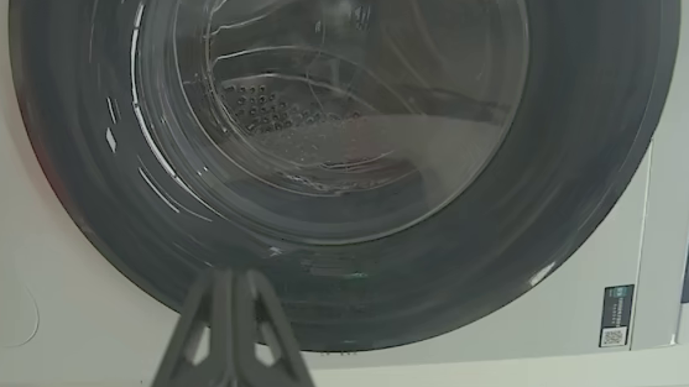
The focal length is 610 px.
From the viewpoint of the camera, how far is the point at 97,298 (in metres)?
0.545

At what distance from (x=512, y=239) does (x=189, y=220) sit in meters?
0.263

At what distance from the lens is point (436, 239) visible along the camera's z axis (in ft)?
1.727

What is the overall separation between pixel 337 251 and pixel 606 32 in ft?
0.830

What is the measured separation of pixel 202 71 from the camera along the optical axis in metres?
0.514

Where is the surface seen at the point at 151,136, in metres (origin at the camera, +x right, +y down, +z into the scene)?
(-0.162, -0.049, 0.500)

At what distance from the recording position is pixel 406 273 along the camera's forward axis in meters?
0.531

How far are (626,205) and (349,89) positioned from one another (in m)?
0.233

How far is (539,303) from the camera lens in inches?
22.01

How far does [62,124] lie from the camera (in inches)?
17.65

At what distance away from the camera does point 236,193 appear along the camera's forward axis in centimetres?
53.9

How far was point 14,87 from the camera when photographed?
466 mm

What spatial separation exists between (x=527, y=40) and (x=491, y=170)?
3.94 inches

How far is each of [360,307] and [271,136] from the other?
0.551ft

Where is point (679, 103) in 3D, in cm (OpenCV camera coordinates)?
(23.2, -6.3, 48.2)

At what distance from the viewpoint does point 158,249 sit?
0.494m

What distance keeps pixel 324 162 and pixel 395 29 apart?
0.409 ft

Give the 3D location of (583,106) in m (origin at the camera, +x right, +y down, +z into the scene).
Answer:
(0.167, -0.061, 0.479)
